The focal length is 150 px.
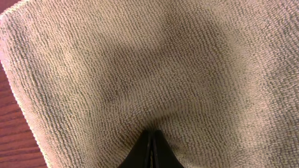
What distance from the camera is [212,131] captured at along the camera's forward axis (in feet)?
0.301

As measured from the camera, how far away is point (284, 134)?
88mm

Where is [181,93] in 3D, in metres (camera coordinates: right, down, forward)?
(0.018, 0.005, 0.093)

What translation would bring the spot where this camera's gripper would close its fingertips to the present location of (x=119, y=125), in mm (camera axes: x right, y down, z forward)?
(-19, -7, 1)

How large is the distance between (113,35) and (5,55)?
7.3cm

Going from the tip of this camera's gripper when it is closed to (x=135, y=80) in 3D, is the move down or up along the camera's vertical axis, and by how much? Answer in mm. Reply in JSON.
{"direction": "up", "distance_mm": 36}

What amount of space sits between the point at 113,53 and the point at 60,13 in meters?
0.043

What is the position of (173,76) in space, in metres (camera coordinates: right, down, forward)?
(0.014, -0.005, 0.093)

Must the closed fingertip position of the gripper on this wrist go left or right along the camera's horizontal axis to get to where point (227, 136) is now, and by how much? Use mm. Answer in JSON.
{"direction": "right", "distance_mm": 47}

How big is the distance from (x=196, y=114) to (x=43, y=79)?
0.101 meters

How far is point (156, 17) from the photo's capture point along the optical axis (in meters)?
0.093

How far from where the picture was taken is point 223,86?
9.0 centimetres

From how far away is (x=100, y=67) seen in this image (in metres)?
0.097

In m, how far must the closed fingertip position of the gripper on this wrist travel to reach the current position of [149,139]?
0.013

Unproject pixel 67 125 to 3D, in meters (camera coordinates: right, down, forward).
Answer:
(-0.056, 0.027, 0.100)

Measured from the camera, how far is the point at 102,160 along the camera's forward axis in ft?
0.325

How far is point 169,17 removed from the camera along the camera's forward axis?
0.092 meters

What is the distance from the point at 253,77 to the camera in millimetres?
89

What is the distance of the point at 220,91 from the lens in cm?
9.0

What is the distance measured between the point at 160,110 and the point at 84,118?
0.166ft

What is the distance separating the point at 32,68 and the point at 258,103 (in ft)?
0.471
